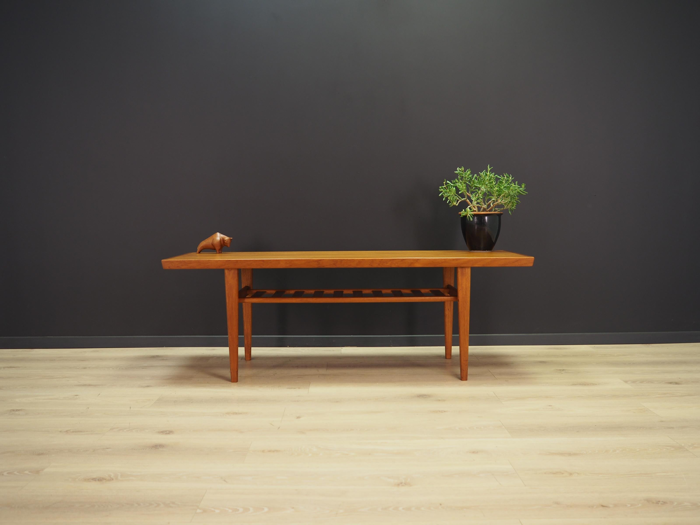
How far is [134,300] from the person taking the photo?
314 cm

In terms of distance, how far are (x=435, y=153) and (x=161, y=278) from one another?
81.5 inches

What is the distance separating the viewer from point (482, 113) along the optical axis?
3072 millimetres

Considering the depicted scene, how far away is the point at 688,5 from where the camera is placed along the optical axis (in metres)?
3.03

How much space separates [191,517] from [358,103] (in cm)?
257

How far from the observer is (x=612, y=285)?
10.3 feet

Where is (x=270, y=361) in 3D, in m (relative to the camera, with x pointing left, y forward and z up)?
(0.49, 2.82, -0.61)

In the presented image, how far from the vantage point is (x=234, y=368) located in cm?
245

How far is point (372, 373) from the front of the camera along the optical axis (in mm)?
2586

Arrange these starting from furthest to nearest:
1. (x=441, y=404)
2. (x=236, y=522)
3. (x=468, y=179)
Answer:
(x=468, y=179), (x=441, y=404), (x=236, y=522)

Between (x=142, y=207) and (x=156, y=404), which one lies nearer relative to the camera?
(x=156, y=404)

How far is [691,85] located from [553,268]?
5.02ft

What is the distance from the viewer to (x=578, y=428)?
73.1 inches

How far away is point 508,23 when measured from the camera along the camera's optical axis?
3.04m

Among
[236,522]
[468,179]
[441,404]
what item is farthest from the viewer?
[468,179]

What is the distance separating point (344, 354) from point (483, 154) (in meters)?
1.63

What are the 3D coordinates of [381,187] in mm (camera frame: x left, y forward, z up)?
(-214, 3098, 508)

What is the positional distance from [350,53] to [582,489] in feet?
9.02

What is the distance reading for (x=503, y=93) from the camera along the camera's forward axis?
3.06m

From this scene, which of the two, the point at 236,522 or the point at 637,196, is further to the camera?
the point at 637,196

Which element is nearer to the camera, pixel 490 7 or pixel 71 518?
pixel 71 518

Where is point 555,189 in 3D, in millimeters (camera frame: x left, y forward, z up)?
(-1398, 3102, 497)

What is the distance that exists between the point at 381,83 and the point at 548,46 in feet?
3.75
